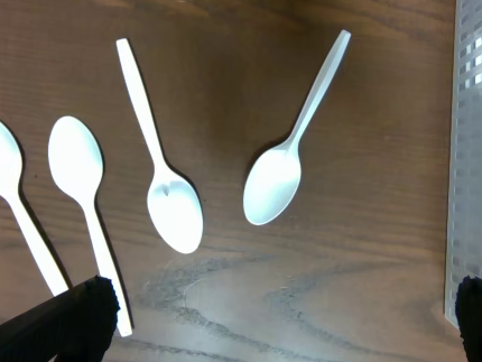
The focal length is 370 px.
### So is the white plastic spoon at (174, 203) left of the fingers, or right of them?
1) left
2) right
1

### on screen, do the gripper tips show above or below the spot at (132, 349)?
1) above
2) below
1

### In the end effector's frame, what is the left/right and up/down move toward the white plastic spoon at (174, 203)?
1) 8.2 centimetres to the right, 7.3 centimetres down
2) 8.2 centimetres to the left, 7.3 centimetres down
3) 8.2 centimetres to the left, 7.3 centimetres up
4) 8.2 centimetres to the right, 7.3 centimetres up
2

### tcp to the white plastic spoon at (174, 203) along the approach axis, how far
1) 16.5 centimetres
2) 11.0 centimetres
1

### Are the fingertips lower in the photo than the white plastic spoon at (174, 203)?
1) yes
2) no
1

